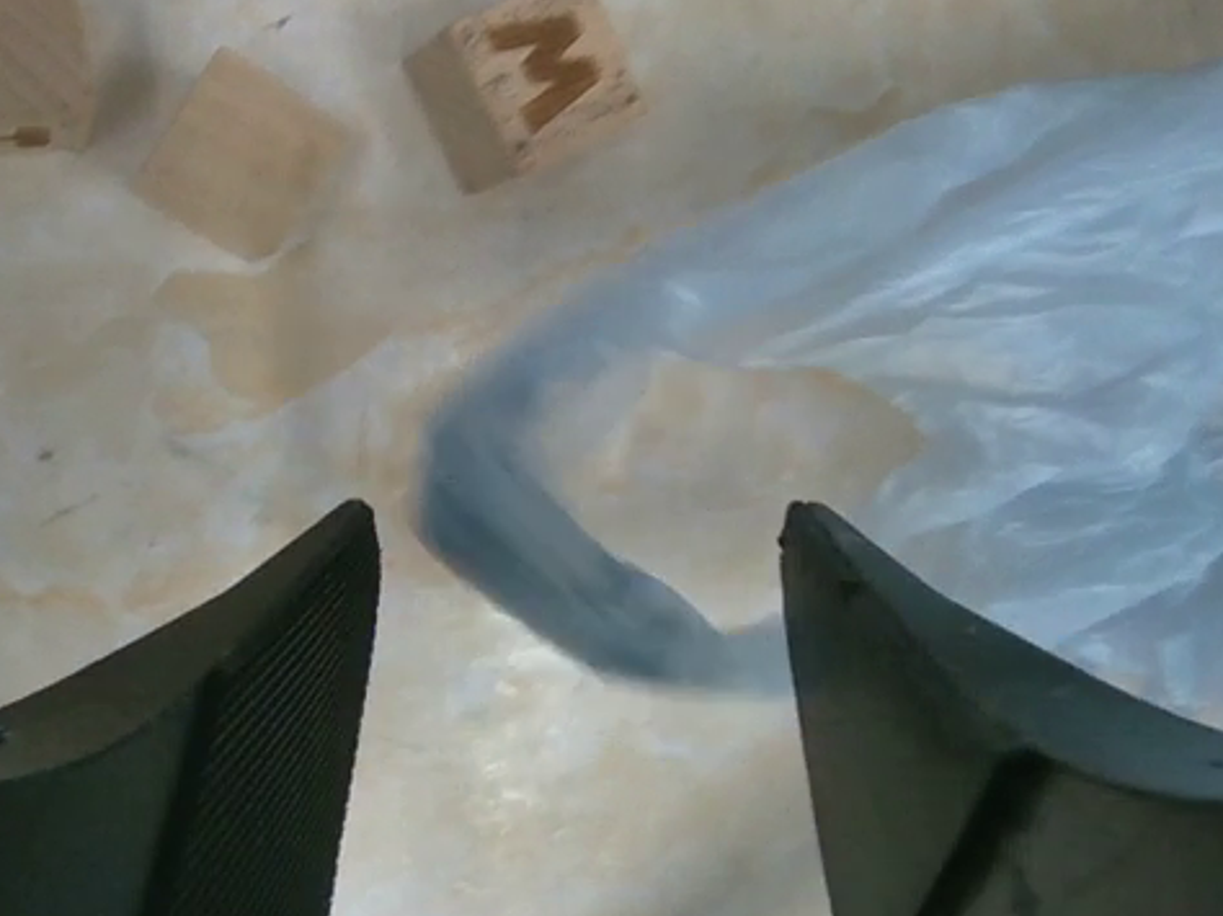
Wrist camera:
Operator: If the gripper is at the image centre, which way, left or right, must it move in the image to get away from the trash bag at (1144, 272)?
Robot: Left
Operator: With 12 o'clock as straight ahead, which is closer to the direction of the trash bag at (1144, 272) for a viewer at the camera looking where it looks: 9 o'clock or 3 o'clock?
Robot: 3 o'clock
